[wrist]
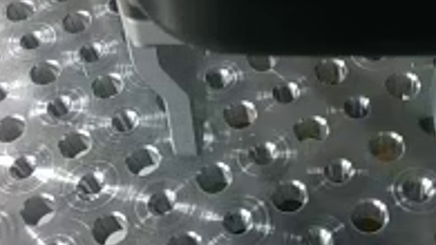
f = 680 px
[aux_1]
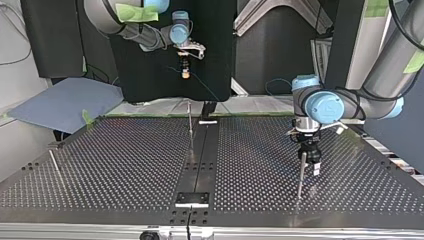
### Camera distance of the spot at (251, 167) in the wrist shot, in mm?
Approximately 174mm.

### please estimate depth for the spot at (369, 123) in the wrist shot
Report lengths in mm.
About 175mm from the camera.

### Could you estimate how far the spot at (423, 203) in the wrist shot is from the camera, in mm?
Depth: 161mm.

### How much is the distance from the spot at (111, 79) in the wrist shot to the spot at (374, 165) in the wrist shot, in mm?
Roughly 80mm in a straight line.

